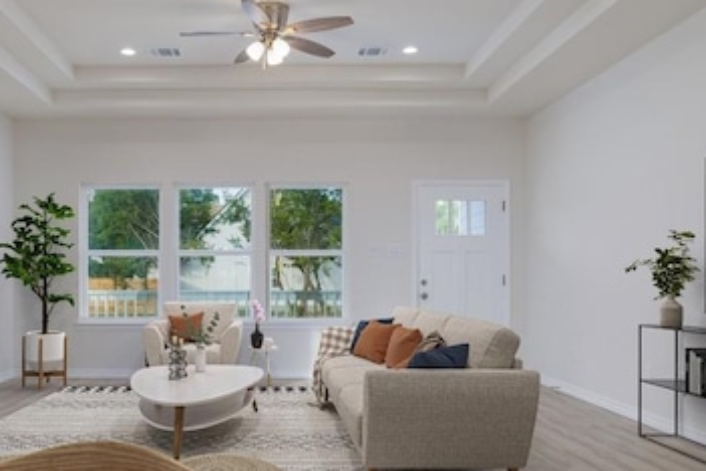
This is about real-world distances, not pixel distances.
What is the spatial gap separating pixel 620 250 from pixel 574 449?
73.8 inches

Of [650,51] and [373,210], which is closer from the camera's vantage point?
[650,51]

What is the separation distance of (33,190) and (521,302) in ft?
17.8

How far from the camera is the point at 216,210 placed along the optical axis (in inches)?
265

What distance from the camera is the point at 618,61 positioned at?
538 cm

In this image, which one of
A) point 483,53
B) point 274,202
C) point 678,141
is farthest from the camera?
point 274,202

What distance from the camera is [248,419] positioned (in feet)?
14.7

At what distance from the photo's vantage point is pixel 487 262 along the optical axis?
695cm

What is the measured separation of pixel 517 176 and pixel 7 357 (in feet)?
18.9

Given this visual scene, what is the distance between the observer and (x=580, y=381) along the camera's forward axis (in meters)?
5.74

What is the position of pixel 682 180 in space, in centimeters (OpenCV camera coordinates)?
(220, -36, 460)

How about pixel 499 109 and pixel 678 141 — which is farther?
pixel 499 109

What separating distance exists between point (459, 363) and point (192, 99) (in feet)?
13.8

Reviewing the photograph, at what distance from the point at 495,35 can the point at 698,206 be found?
82.3 inches

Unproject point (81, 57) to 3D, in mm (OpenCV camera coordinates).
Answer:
(-2532, -1648, 5609)

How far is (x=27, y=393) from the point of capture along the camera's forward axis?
5.30m

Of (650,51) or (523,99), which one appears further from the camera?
(523,99)

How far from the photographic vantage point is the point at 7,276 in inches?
224

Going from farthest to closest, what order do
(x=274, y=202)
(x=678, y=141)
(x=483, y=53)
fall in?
1. (x=274, y=202)
2. (x=483, y=53)
3. (x=678, y=141)

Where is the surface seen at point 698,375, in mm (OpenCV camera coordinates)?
(2052, 857, 3989)

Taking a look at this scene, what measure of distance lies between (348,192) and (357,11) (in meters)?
2.29

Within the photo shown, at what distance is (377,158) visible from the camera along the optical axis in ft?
22.5

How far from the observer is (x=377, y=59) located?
603cm
